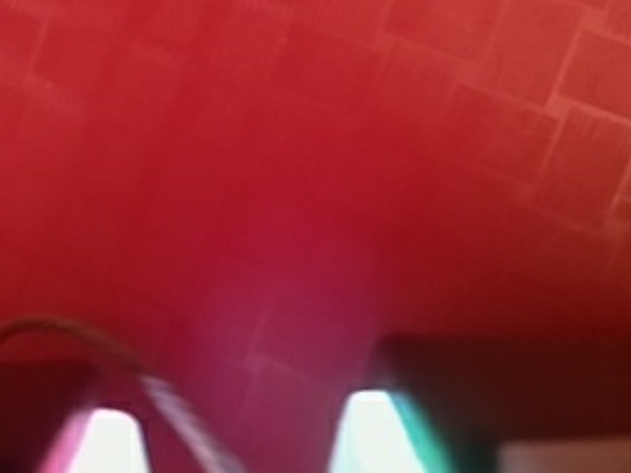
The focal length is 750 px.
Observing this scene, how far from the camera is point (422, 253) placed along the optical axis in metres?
0.073

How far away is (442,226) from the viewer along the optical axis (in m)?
0.072

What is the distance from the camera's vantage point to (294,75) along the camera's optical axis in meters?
0.072

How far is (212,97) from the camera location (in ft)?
0.240

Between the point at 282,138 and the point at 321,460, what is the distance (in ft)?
0.104

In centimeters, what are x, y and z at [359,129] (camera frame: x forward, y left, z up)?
(7.2, -0.4, 1.0)

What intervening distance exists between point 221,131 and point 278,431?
0.099 ft

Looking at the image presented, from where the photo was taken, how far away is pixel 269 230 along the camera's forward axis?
0.074 metres

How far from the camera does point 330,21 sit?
71 mm

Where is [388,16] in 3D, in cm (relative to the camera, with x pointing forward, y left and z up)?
(7.0, -0.7, 2.1)

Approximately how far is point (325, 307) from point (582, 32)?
0.114 feet

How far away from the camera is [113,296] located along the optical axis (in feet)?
0.251

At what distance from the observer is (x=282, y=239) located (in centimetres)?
7.4

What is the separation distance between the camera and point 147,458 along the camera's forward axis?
7.8 cm

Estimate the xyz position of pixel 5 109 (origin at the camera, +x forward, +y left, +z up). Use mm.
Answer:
(76, 33, 13)
